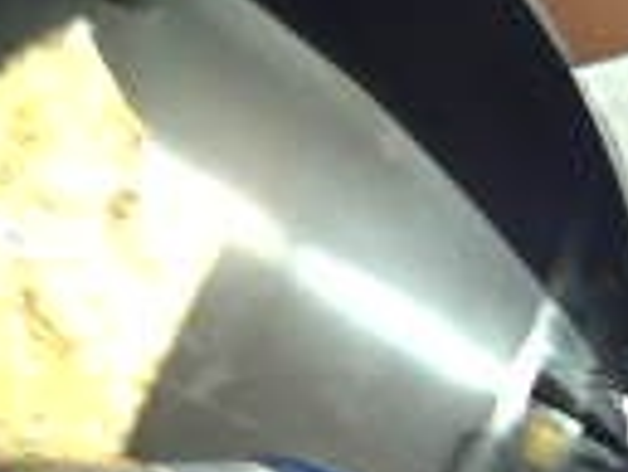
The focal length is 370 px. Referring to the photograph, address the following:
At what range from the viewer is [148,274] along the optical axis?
0.28 metres

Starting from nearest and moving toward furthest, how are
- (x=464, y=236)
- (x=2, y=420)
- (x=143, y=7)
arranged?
(x=2, y=420) < (x=143, y=7) < (x=464, y=236)

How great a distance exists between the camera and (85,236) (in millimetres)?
261

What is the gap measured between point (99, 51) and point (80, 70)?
0.089 feet

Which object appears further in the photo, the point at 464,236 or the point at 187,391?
the point at 464,236

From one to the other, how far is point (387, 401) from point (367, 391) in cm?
3.5

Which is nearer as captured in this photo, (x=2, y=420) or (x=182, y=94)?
(x=2, y=420)

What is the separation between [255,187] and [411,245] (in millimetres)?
196

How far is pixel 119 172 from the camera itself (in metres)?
0.28

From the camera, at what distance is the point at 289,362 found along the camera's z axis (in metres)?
0.35

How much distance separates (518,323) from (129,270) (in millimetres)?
551

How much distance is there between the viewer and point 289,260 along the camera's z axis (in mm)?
357

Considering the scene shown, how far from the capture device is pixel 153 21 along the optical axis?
30.8cm

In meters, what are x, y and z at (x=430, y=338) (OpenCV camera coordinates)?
(0.148, 0.123, 0.440)

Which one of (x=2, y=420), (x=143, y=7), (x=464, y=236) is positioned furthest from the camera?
(x=464, y=236)

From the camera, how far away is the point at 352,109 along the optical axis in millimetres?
401

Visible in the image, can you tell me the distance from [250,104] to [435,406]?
16.85 inches

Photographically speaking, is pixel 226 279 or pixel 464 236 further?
pixel 464 236

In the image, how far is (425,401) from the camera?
0.44m

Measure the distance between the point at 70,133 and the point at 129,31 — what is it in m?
0.12

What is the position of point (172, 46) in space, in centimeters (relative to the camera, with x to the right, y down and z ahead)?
(-12.6, -18.4, 31.7)

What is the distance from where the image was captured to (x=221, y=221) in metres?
0.32

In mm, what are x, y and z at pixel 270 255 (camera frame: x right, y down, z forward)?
(-41, 18, 348)
